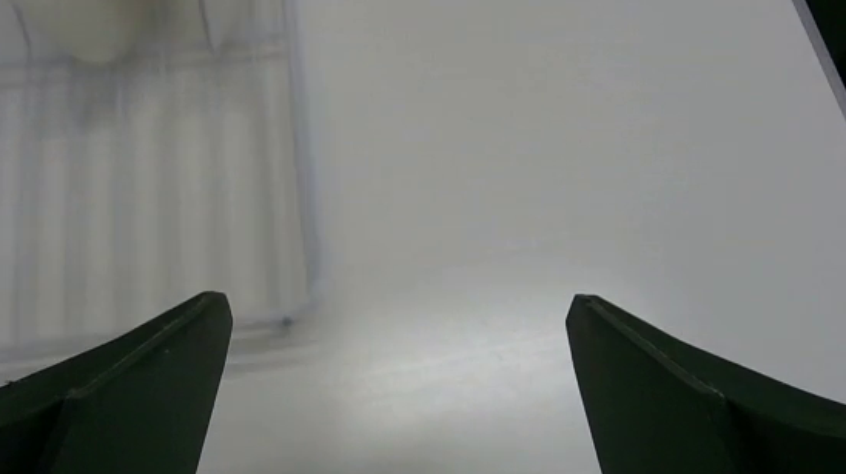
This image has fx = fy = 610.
What's the horizontal offset of the rack seen at x=76, y=196 from the tool tip in this view, in centimeters? Answer: left 21 cm
How much approach distance remains between the fingertips and the rack seen at x=76, y=196, in centimeters? Answer: approximately 19 cm
